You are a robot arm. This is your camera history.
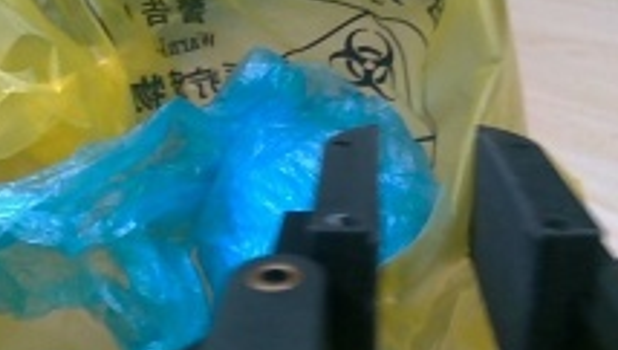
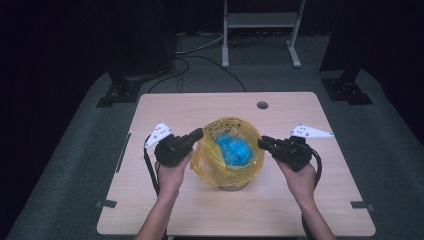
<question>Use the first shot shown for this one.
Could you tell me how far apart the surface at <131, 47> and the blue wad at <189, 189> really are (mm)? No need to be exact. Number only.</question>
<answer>64</answer>
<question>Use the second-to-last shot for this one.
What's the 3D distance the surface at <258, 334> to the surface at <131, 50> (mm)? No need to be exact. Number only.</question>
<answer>154</answer>
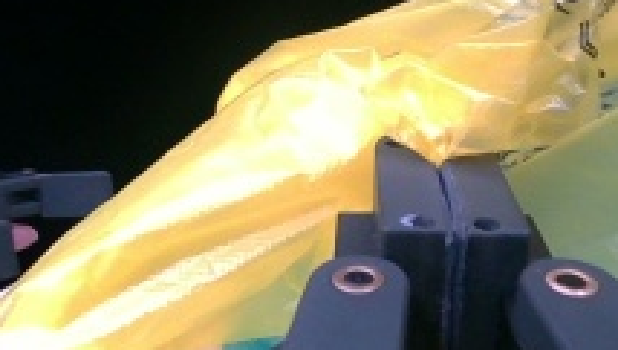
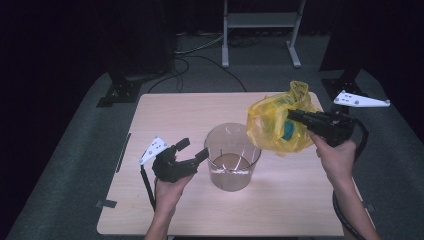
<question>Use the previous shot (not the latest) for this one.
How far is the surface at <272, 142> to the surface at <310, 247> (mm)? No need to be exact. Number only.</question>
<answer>22</answer>
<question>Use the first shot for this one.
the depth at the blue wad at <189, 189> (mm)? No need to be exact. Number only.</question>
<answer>158</answer>
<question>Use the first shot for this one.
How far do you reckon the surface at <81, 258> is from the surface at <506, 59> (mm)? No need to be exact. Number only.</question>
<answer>101</answer>
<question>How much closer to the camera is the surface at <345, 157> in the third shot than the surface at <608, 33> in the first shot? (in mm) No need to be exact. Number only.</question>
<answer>295</answer>
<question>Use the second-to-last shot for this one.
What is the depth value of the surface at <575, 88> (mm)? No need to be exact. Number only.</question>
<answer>126</answer>
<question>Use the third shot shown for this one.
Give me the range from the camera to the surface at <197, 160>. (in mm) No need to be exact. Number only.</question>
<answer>138</answer>
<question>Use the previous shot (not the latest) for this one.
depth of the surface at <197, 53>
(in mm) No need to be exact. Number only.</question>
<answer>1260</answer>
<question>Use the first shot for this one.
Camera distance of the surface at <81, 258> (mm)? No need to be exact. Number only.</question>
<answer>140</answer>
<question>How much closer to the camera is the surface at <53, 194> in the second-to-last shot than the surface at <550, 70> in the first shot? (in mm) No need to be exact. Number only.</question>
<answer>53</answer>
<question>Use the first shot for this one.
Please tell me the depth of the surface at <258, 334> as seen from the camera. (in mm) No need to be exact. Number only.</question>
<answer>63</answer>
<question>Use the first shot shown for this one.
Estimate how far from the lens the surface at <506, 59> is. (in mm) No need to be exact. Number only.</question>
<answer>133</answer>
